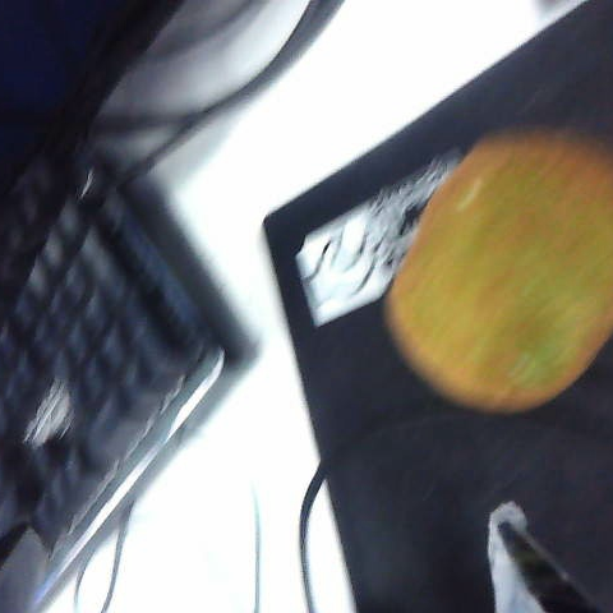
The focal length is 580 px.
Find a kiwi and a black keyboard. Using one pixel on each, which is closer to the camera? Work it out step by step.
Kiwi: pixel (524, 268), depth ≈ 12.9 cm
Black keyboard: pixel (56, 385), depth ≈ 26.5 cm
Comparison: 12.9 < 26.5
Answer: kiwi
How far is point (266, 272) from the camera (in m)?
0.25
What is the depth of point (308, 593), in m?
0.23
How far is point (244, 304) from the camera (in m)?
0.26
